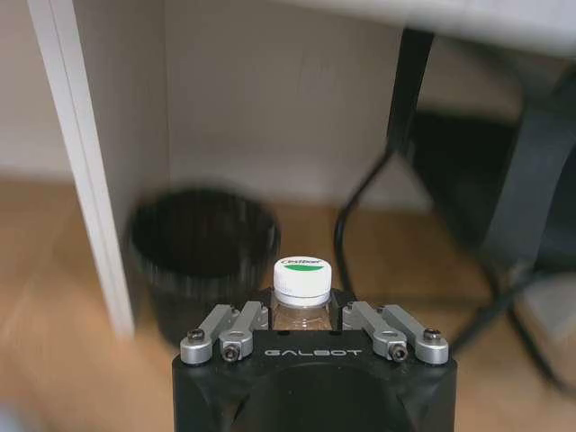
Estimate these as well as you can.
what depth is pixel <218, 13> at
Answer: 76.6 cm
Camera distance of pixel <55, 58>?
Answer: 38.5 cm
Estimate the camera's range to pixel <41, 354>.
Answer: 64.0 cm
